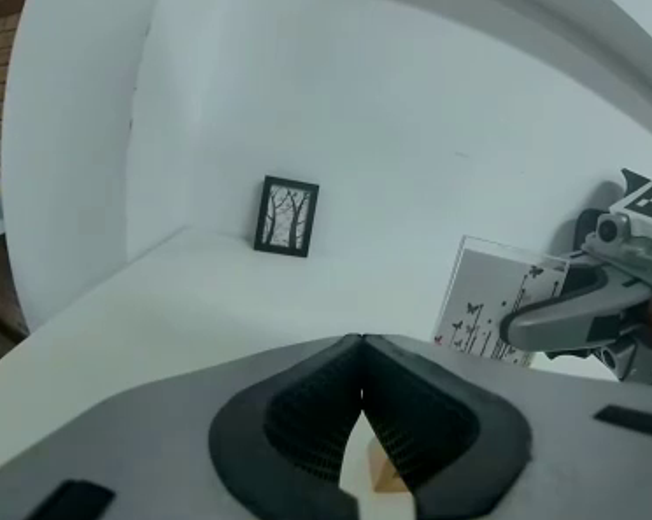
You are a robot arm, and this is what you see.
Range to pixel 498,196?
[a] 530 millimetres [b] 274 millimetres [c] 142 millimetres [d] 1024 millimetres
a
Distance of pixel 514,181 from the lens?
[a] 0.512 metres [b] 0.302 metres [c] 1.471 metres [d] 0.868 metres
a
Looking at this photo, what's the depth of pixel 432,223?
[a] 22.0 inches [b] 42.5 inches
a
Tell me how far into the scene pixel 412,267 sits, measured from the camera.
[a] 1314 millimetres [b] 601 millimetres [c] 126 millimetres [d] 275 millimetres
b
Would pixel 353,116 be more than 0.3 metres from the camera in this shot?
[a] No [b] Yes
b
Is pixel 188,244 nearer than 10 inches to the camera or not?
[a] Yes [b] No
b
